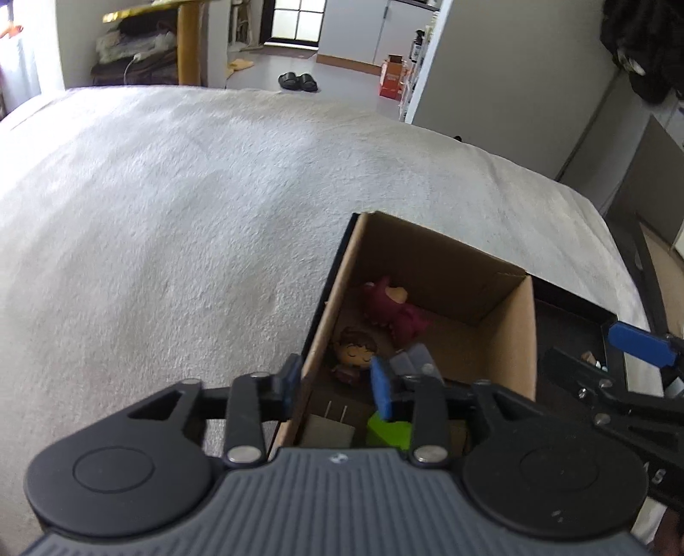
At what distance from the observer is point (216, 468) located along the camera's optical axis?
0.183 feet

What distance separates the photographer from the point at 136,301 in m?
0.27

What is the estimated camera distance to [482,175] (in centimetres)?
54.7

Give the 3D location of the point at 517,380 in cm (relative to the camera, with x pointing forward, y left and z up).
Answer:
(20.4, -13.5, -7.2)

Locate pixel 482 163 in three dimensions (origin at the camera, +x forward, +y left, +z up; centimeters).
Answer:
(58.1, -30.2, 25.3)

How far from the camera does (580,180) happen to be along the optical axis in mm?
1254

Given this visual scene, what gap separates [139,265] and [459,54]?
152.7cm

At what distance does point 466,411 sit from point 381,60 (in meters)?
2.79

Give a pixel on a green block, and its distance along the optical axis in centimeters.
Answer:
(389, 432), 18.4 centimeters

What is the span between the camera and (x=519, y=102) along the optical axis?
3.927 feet

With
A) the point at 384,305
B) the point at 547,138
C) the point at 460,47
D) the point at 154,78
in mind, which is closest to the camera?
the point at 384,305

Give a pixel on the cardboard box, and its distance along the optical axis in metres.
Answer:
(505, 342), 0.242 metres

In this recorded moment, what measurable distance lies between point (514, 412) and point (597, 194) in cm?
166.4

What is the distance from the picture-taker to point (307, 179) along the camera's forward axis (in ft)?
1.41

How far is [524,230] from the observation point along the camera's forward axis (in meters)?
0.47

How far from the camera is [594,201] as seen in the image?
44.80 inches

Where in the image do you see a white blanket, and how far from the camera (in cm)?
(171, 214), 34.6 cm

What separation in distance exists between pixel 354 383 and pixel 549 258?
15.70 inches

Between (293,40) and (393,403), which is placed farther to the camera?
(293,40)
